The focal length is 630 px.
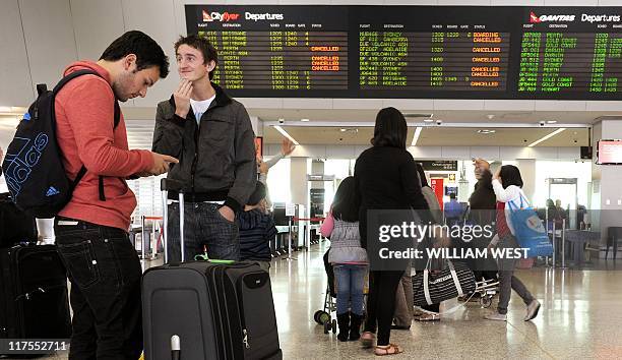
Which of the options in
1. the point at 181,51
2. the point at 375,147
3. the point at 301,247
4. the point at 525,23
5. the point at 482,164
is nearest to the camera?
the point at 181,51

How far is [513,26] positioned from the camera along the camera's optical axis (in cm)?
848

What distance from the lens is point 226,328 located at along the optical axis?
2102 mm

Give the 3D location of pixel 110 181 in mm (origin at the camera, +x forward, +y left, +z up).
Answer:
(2080, 666, -5)

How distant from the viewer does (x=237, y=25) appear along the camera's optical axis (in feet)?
28.0

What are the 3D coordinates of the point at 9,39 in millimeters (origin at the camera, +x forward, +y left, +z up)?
(8586, 4126, 1927)

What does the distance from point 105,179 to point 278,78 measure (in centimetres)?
699

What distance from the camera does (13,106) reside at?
29.8 feet

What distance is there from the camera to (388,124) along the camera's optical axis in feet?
13.7

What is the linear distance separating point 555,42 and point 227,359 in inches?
307

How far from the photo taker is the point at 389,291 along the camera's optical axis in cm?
405

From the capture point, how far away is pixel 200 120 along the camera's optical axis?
2732 mm

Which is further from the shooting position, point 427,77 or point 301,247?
point 301,247

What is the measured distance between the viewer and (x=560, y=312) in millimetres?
6023

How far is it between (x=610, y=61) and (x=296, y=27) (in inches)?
171

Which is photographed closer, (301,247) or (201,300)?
(201,300)

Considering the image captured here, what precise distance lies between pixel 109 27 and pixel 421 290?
6111 millimetres

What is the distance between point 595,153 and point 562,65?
349 cm

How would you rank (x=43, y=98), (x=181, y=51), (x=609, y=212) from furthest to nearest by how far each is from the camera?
(x=609, y=212), (x=181, y=51), (x=43, y=98)

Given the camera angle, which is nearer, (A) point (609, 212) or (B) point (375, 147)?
(B) point (375, 147)

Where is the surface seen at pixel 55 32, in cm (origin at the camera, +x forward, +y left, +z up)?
(901, 367, 212)

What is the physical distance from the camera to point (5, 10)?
8.41 metres

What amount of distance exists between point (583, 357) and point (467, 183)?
20.2m
